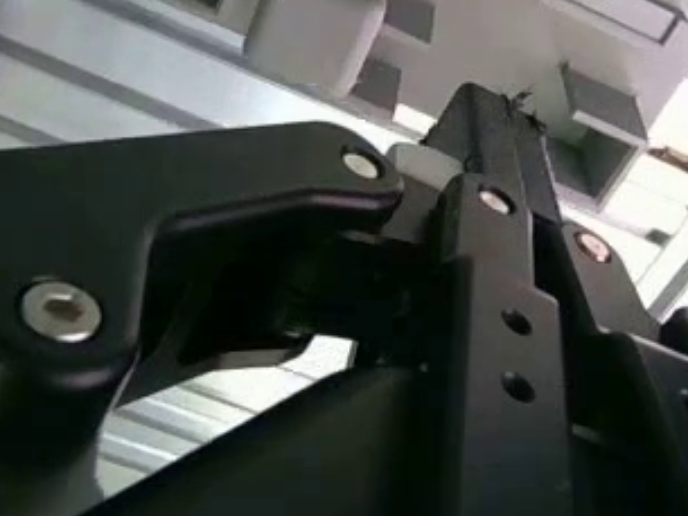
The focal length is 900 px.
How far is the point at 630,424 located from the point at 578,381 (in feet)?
0.05

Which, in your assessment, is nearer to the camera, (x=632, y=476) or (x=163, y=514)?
(x=163, y=514)

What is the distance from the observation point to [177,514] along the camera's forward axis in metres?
0.07

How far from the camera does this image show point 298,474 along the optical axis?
2.96 inches

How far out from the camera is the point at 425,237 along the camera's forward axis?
0.11 m

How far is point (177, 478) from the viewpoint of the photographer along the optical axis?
0.07 meters

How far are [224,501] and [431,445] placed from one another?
1.9cm

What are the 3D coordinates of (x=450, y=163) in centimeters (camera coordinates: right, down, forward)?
(1.6, -1.5, 13.5)

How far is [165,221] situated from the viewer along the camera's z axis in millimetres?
89

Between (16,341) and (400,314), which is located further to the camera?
(400,314)

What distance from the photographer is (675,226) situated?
40.8cm

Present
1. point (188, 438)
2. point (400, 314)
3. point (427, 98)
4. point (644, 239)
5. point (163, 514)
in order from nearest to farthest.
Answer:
point (163, 514), point (400, 314), point (427, 98), point (644, 239), point (188, 438)

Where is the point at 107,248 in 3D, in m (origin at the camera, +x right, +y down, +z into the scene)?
(-0.021, -0.001, 0.083)

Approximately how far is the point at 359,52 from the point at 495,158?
0.09 meters

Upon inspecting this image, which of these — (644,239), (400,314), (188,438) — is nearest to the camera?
(400,314)

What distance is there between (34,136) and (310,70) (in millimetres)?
237

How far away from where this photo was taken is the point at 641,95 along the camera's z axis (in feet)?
1.19

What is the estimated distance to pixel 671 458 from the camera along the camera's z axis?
0.275 feet

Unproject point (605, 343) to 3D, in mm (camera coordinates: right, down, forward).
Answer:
(31, 10, 103)

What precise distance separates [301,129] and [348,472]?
5.0cm

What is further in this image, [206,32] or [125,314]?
[206,32]

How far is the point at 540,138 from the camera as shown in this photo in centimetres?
15.5

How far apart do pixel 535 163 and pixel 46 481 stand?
0.10 meters
